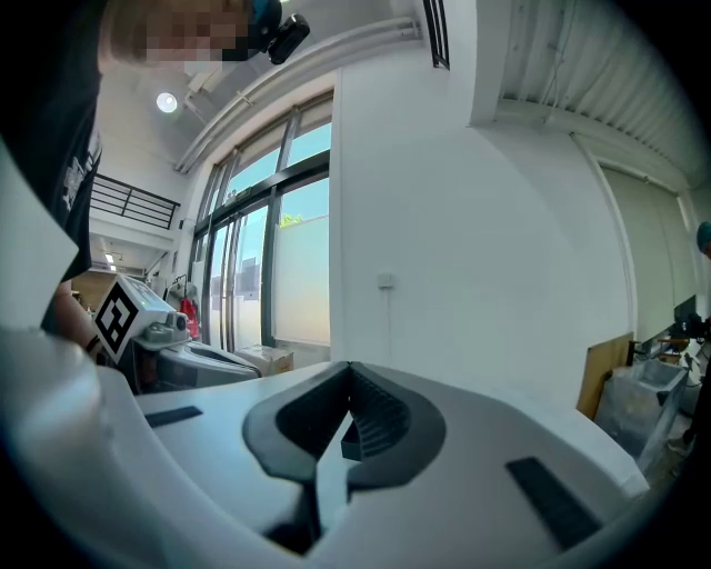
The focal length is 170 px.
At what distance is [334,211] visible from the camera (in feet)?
3.651

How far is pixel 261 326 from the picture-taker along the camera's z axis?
1.620 metres

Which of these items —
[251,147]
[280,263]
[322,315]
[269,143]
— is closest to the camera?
[322,315]

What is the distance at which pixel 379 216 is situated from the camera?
1.008 meters

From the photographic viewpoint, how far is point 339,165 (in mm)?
1164

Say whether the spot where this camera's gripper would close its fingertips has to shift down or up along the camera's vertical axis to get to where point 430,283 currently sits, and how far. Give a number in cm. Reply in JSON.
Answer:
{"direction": "up", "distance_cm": 3.9}

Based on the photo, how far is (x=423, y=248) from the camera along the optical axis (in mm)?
892

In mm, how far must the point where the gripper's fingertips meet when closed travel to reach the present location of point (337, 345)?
955

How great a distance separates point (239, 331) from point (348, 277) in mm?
1726

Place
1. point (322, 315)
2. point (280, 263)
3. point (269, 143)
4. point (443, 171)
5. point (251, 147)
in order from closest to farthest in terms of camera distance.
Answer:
point (443, 171) < point (322, 315) < point (280, 263) < point (269, 143) < point (251, 147)

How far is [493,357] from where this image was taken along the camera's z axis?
0.686 m

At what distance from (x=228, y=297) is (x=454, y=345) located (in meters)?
2.476

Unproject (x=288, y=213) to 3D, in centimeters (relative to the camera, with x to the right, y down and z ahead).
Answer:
(-75.2, -76.2, 176.3)

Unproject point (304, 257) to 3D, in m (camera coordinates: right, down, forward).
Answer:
(-0.476, -0.229, 1.566)

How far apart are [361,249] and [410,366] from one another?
73.4cm

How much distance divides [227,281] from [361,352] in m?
2.077

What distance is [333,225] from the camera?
1103mm

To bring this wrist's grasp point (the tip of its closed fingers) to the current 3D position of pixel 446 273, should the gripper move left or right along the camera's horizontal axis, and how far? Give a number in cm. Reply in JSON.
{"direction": "right", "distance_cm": 49.3}

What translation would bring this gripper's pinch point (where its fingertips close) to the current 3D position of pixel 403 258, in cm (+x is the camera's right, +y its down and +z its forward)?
(28.4, -18.2, 82.1)

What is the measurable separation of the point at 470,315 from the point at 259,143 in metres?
3.879

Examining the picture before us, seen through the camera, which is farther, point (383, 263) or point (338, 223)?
point (338, 223)

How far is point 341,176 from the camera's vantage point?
114.2 centimetres

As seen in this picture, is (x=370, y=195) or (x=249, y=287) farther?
(x=249, y=287)

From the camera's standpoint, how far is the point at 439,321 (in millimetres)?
820

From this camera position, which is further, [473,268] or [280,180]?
[280,180]

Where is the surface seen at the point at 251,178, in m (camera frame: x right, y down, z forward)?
(-1.611, -1.609, 2.153)

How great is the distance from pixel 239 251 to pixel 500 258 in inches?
103.64
